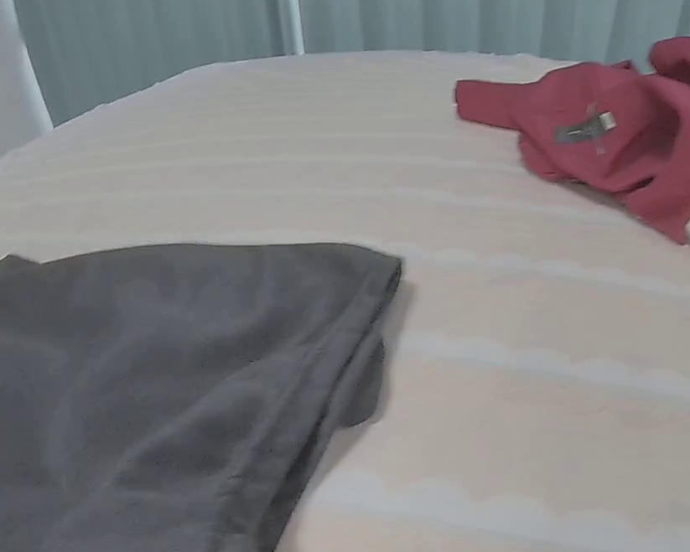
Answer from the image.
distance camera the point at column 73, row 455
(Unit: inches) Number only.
5.6

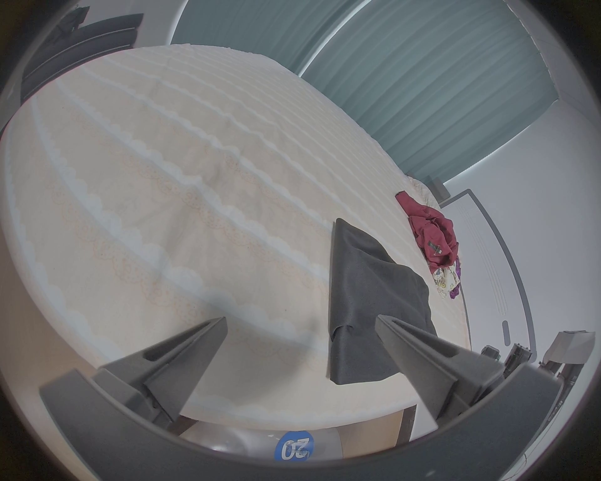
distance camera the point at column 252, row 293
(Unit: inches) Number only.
5.0

